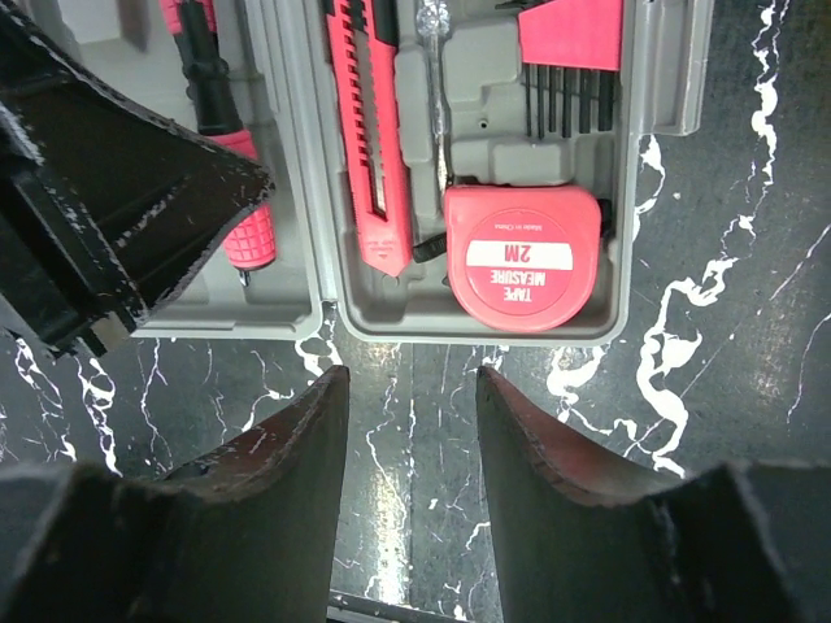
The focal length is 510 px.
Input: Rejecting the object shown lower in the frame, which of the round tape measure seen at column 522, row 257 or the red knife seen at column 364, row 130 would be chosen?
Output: The red knife.
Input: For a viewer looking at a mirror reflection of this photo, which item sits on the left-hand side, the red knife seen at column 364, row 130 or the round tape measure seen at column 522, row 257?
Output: The round tape measure.
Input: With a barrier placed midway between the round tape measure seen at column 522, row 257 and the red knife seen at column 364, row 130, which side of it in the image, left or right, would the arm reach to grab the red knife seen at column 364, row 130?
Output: Left.
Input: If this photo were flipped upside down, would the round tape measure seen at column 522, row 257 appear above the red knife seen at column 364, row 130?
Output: Yes.
